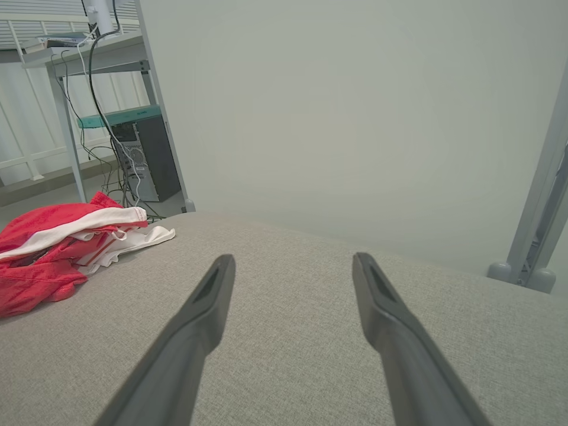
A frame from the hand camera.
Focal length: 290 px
### What's the front-to-back distance from the point at <251, 272> to the point at <41, 129>, relative to the camera in millimeters?
About 1803 millimeters

### Going by depth from the camera, is the point at <432, 250> the nearer one relative to the point at <197, 45>?
Yep

### Give the depth of the point at <59, 376> relative to the camera. [millimeters]
About 268 millimeters

### Give me the direct distance from the point at <59, 376> to the point at <41, 129>. [millimeters]
About 2607 millimeters

### Which is farther from the spot the photo was taken from, the point at <293, 403> or the point at <264, 44>?
The point at <264, 44>

